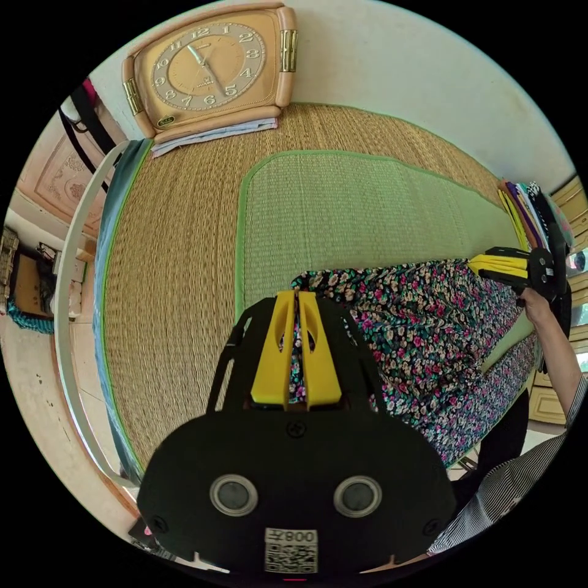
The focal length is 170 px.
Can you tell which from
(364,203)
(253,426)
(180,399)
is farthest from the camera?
(364,203)

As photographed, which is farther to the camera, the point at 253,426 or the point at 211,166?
the point at 211,166

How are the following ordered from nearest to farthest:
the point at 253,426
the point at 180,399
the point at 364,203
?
the point at 253,426 < the point at 180,399 < the point at 364,203

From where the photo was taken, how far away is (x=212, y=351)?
23.4 cm

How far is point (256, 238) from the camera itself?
0.260m

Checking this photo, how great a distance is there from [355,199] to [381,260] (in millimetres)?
125

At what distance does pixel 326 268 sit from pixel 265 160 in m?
0.262

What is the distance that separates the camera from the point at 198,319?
23.8 centimetres

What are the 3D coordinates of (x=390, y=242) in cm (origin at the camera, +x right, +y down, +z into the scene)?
(16.5, -10.0, 27.1)

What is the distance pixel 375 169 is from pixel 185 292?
45.0 cm

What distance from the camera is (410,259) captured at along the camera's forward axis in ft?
0.879

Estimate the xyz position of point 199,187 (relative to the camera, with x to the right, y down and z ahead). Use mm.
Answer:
(-196, -222, 266)

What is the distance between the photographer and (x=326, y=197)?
0.906 ft

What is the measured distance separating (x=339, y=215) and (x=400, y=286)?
15.9 centimetres

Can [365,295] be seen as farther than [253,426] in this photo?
Yes

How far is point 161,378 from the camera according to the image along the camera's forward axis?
21.9 cm

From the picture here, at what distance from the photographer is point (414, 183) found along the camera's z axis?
0.297 meters

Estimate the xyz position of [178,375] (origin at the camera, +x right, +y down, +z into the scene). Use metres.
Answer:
(-0.196, 0.125, 0.224)

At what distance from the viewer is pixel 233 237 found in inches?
10.17

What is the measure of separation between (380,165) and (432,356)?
0.417 meters

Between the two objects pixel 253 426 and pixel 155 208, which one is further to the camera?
pixel 155 208

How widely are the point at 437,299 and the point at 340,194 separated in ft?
0.876

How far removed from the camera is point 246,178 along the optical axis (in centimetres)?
27.3
